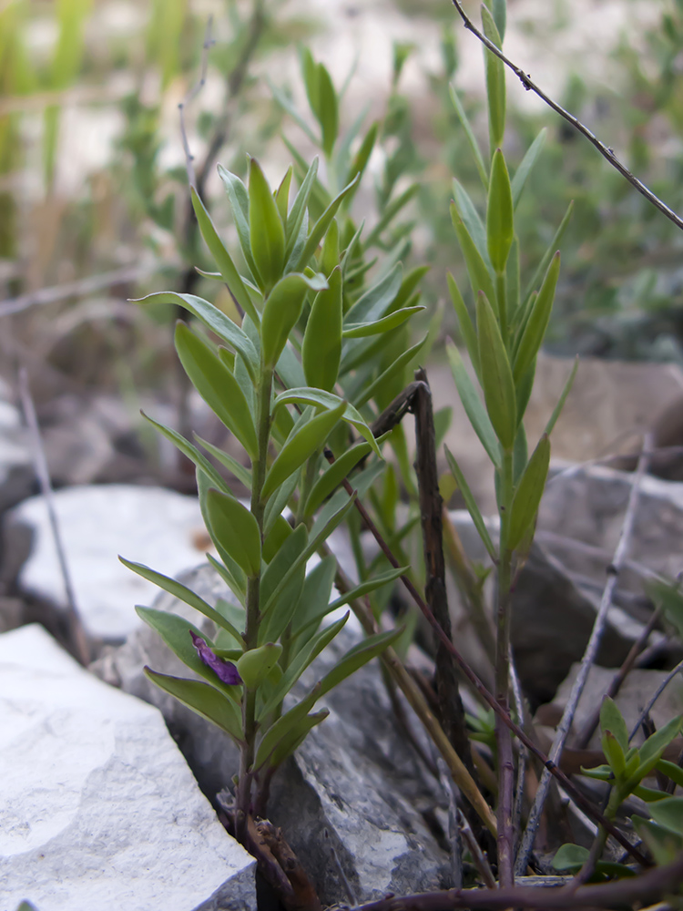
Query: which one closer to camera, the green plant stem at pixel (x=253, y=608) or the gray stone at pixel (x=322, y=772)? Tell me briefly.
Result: I'd say the green plant stem.
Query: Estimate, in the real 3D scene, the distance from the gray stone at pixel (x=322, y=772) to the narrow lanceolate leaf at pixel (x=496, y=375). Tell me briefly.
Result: Around 0.080 m, point to point.
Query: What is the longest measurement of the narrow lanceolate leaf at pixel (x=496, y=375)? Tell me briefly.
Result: That's around 0.027 m.
